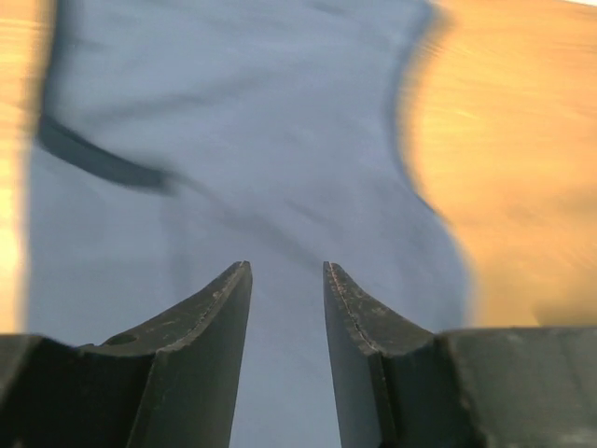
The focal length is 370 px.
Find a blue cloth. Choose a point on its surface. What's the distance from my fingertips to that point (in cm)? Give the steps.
Where the fingertips would meet: at (286, 269), depth: about 14.9 cm
Blue cloth: at (257, 102), depth: about 31.3 cm
Ahead = object depth - fingertip depth = 31.3 - 14.9 = 16.4 cm
Right of the fingertips: about -3.1 cm
Down from the fingertips: about -12.5 cm
Straight-line distance = sqrt(ahead^2 + right^2 + down^2) = sqrt(16.4^2 + (-3.1)^2 + (-12.5)^2) = 20.9 cm
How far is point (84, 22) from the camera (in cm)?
27.2
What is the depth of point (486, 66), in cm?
39.5
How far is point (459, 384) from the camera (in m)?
0.032
